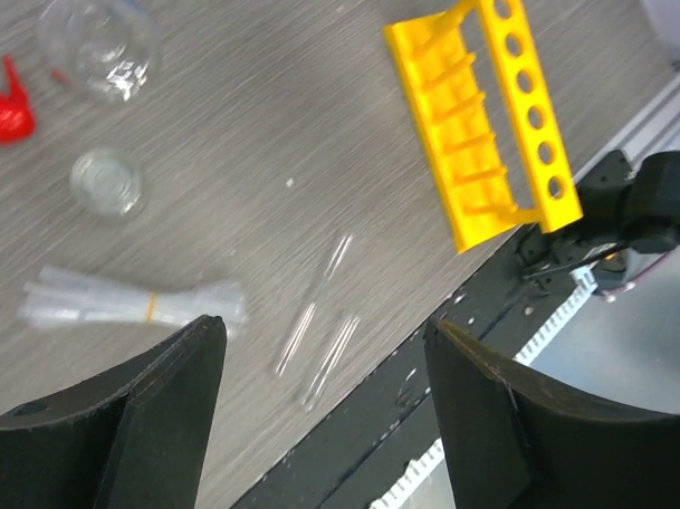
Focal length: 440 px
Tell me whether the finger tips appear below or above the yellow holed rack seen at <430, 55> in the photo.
In the photo, the finger tips are below the yellow holed rack seen at <430, 55>.
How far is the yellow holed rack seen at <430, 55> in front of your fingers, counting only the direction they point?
35.2 centimetres ahead.
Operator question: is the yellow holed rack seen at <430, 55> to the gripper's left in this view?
No
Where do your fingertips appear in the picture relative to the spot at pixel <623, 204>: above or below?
In the picture, the fingertips are below the spot at pixel <623, 204>.
